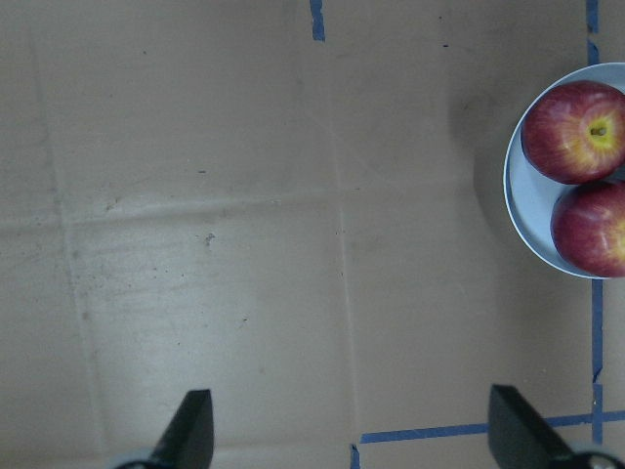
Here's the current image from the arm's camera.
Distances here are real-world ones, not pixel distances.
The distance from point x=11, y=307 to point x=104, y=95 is 0.216 m.
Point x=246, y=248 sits 0.415 m from the camera.
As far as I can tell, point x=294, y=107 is 0.398 m from the camera.
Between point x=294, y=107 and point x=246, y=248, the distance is 0.133 m.
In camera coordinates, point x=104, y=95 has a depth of 0.397 m.
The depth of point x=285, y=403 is 0.434 m.
